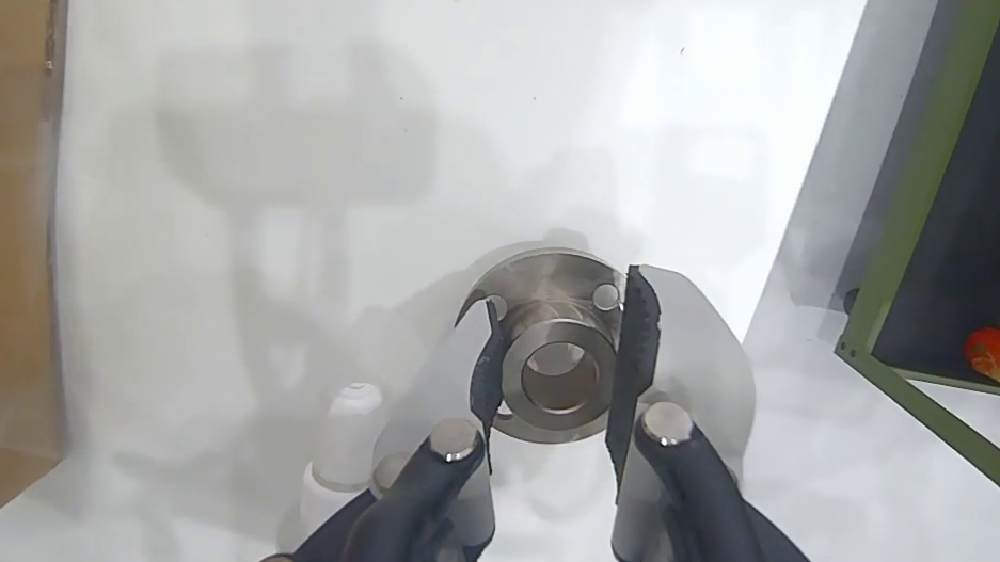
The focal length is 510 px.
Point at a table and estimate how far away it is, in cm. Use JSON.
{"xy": [435, 36], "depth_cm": 13.0}
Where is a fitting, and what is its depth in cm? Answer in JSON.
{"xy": [554, 382], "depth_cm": 12.7}
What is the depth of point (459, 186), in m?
0.143
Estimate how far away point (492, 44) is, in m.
0.130
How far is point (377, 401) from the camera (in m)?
0.165
